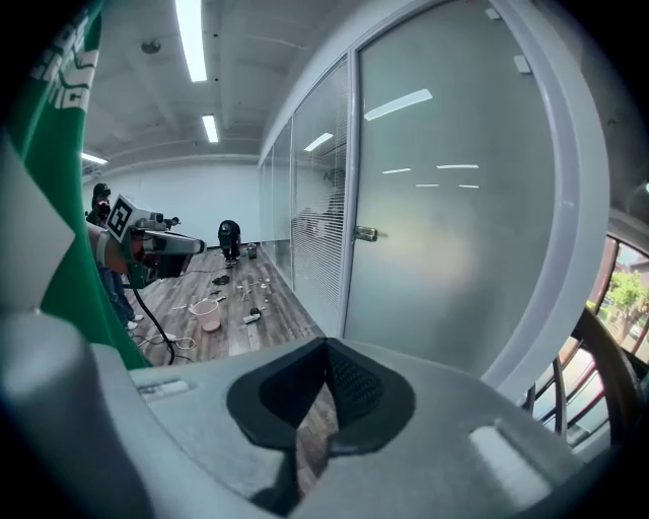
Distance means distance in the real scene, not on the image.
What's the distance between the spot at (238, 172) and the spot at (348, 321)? 194.9 inches
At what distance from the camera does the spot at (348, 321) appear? 41.3 inches
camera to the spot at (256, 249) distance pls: 146.3 inches
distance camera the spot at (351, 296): 38.8 inches
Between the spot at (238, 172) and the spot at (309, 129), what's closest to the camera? the spot at (309, 129)
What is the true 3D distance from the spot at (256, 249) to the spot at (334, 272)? 127.1 inches
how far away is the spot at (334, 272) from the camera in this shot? 42.6 inches
